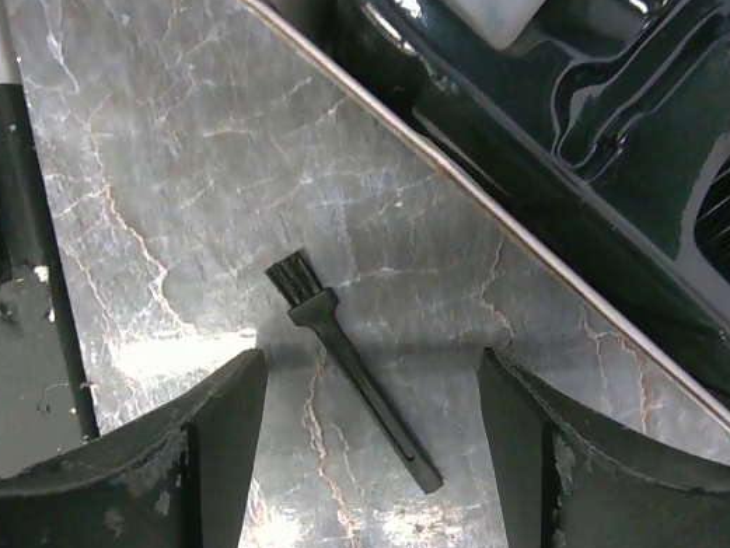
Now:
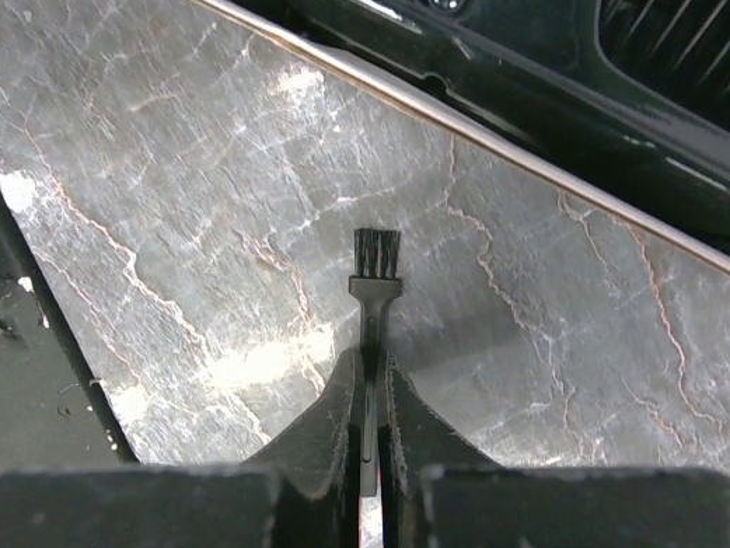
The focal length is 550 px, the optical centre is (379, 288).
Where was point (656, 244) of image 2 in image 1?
[654, 374]
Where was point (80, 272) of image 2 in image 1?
[103, 275]
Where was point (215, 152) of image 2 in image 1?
[275, 195]
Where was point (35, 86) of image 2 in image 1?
[112, 86]
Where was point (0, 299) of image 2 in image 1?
[9, 282]
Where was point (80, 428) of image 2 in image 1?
[57, 426]
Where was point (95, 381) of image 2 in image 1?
[87, 385]
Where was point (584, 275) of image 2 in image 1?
[586, 387]
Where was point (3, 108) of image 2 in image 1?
[71, 98]
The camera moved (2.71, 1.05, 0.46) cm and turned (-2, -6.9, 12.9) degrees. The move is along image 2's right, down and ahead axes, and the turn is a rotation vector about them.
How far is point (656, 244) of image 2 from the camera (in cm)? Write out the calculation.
In image 1: (654, 374)
Lens distortion: small
Without the rotation = (654, 374) rotated by (2, 6.9, -12.9) degrees = (752, 284)
Shift in x = 752 − 656 = 96 px
Pixels from centre = 752 − 379 = 373 px
Depth = (focal length × move right − pixels from centre × move ahead) ÷ shift = (550 × 2.71 − 373 × 0.46) ÷ 96 = (1490.5 − 171.58) ÷ 96 = 1318.92 ÷ 96 = 13.7 cm
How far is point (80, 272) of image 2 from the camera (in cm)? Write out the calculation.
In image 1: (103, 275)
Lens distortion: small
Without the rotation = (103, 275) rotated by (2, 6.9, -12.9) degrees = (183, 309)
Shift in x = 183 − 80 = 103 px
Pixels from centre = 183 − 379 = -196 px
Depth = (focal length × move right − pixels from centre × move ahead) ÷ shift = (550 × 2.71 − (-196) × 0.46) ÷ 103 = (1490.5 − (-90.16)) ÷ 103 = 1580.66 ÷ 103 = 15.3 cm
